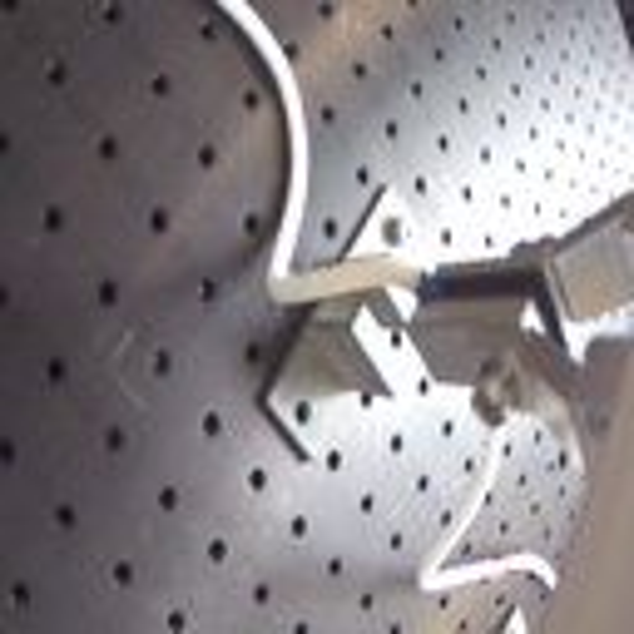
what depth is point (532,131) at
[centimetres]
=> 29.6 cm.
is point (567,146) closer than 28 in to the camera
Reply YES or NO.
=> YES.
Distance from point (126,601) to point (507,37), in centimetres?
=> 29.0 cm.
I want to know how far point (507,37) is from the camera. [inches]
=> 10.9 in.
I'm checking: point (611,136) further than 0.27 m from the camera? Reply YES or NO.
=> YES.
